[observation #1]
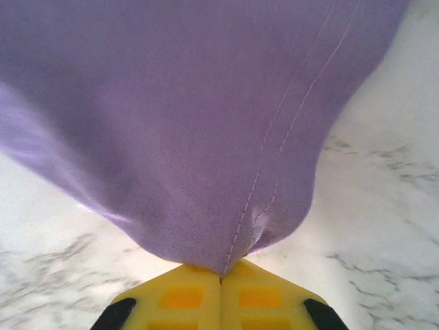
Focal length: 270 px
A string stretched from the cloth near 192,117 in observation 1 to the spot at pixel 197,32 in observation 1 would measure 2.8 centimeters.
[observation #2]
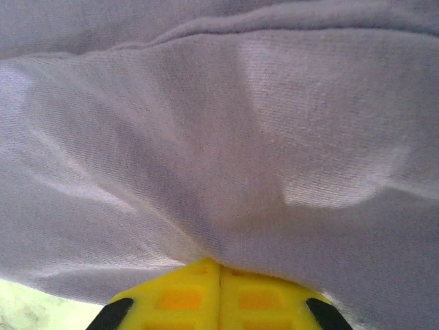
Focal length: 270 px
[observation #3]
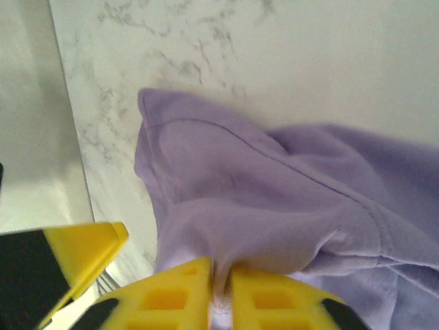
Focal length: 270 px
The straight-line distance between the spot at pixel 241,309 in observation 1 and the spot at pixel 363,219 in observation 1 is 7.3 centimeters.
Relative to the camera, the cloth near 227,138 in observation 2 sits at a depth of 7.7 centimeters.
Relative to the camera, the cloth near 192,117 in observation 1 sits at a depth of 9.7 centimeters.
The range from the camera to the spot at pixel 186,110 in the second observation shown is 7.7 centimeters.
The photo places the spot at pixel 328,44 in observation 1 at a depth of 9.0 centimeters.
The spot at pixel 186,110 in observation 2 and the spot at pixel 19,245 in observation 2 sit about 9.4 centimeters from each other.
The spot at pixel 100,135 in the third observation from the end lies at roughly 10.1 centimeters from the camera.
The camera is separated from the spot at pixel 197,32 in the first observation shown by 8.9 centimeters.
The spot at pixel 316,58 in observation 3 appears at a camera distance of 12.2 centimeters.
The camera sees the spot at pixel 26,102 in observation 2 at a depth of 9.4 centimeters.
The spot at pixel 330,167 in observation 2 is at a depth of 6.8 centimeters.
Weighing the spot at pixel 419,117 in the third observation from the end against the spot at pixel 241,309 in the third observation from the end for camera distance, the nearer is the spot at pixel 241,309 in the third observation from the end.
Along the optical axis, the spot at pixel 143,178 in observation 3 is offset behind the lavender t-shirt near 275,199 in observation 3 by 12.1 centimeters.
